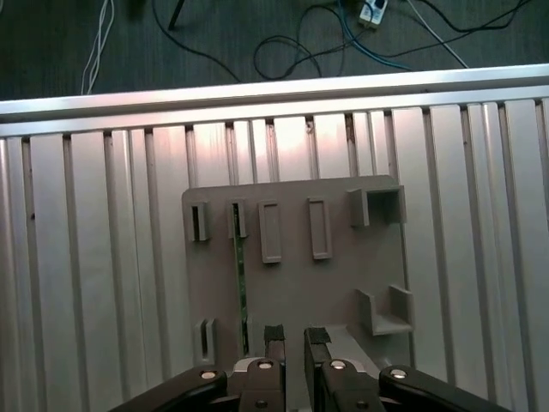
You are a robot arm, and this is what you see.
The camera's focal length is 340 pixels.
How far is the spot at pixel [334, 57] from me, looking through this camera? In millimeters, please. approximately 1199 millimetres
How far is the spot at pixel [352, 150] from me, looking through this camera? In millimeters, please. approximately 345 millimetres
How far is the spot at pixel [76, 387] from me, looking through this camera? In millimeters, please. approximately 321 millimetres
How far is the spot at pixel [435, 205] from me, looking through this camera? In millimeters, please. approximately 341 millimetres
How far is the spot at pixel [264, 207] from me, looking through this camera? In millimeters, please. approximately 318 millimetres
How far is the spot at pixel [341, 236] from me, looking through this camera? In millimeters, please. approximately 328 millimetres
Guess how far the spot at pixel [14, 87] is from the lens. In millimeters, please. approximately 1169 millimetres
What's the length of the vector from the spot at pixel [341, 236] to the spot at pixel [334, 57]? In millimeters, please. approximately 1052 millimetres
